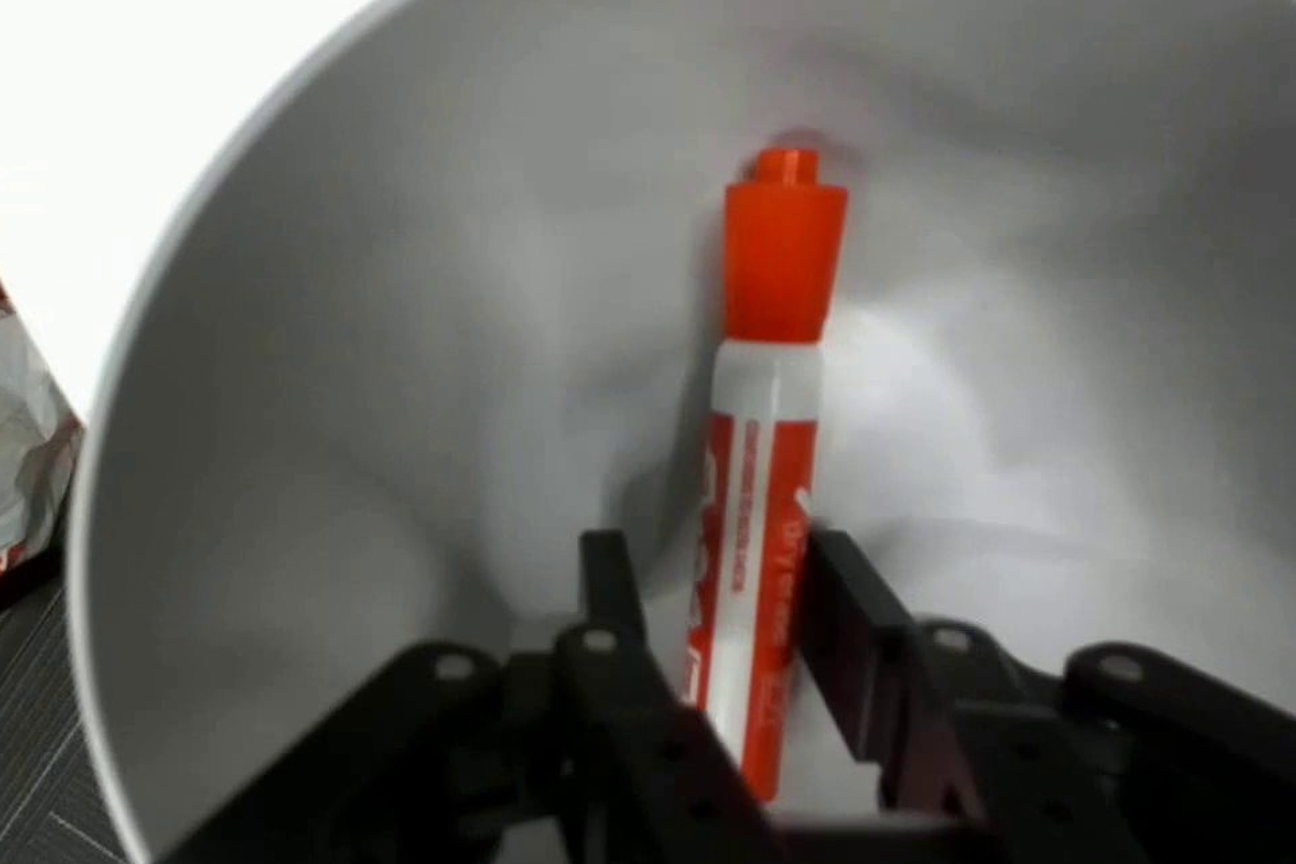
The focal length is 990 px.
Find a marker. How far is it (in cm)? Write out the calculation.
Position in the image: (761, 525)
Opposite edges: (705, 467), (811, 479)
Size in pixels = sqrt((811 - 705)**2 + (479 - 467)**2) = 107 px
True size ~ 1.6 cm
Distance = focal length * true size / size in pixels = 990 * 1.6 / 107 = 14.8 cm
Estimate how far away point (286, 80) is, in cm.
9.9
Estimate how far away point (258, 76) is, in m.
0.164
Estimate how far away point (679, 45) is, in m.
0.123
